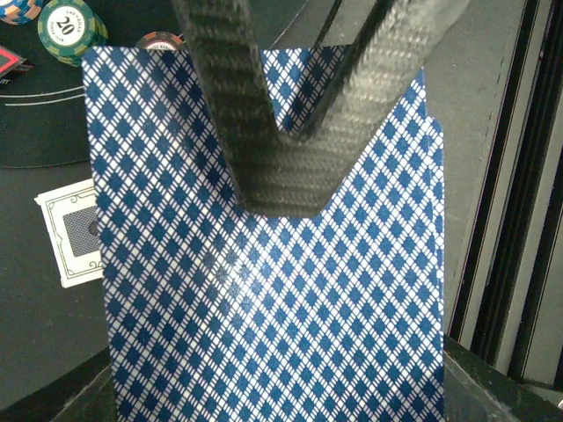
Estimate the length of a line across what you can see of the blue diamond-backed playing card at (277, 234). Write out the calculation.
True size ≈ 6.2 cm
Edges: (99, 234), (442, 234)
Size in the image = 442 − 99 = 343 px
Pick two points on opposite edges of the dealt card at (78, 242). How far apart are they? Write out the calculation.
True size ≈ 6.4 cm
Edges: (62, 187), (90, 280)
Size in the image = √((90 − 62)² + (280 − 187)²) = 97 px
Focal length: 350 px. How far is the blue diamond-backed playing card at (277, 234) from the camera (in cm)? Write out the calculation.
Depth = focal length × true size / size in the image = 350 × 6.2 / 343 = 6.3 cm
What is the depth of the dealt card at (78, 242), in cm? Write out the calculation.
Depth = focal length × true size / size in the image = 350 × 6.4 / 97 = 23.1 cm
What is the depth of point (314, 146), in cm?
5.6
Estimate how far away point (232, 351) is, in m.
0.063
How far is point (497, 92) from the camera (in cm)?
22.8
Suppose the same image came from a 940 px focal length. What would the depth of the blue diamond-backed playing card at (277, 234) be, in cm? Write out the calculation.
Depth = focal length × true size / size in the image = 940 × 6.2 / 343 = 17.0 cm
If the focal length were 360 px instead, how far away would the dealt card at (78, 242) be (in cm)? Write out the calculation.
Depth = focal length × true size / size in the image = 360 × 6.4 / 97 = 23.8 cm
